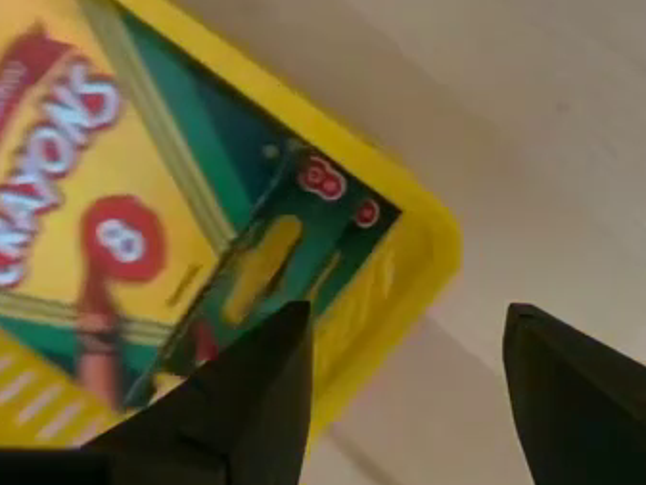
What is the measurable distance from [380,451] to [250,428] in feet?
0.357

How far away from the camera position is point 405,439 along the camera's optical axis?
162 millimetres

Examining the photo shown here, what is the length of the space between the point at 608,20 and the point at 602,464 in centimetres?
9.2

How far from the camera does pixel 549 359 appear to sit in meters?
0.085

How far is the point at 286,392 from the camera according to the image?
8.0 cm

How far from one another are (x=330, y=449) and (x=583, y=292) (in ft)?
0.260

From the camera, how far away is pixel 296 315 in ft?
0.326

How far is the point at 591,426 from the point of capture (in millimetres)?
74

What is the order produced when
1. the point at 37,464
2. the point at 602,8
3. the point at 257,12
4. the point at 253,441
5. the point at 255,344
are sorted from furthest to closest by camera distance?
1. the point at 257,12
2. the point at 602,8
3. the point at 255,344
4. the point at 253,441
5. the point at 37,464

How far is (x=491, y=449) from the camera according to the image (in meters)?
0.155

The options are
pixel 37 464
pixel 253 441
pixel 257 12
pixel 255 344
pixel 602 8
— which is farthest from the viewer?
pixel 257 12

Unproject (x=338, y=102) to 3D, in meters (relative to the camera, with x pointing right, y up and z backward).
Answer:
(0.004, 0.033, -0.145)

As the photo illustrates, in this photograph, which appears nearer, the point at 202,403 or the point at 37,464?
the point at 37,464

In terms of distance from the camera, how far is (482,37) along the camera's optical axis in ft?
0.433

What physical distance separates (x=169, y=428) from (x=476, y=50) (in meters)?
0.104

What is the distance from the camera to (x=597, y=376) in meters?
0.076

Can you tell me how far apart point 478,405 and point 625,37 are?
9.1cm

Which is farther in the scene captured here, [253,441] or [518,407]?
[518,407]

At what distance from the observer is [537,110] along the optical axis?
5.20 inches

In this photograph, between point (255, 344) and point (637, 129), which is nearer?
point (255, 344)

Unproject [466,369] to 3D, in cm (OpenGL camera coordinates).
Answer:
(3.5, -3.1, -15.2)

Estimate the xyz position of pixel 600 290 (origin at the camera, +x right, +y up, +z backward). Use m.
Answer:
(0.062, -0.011, -0.137)
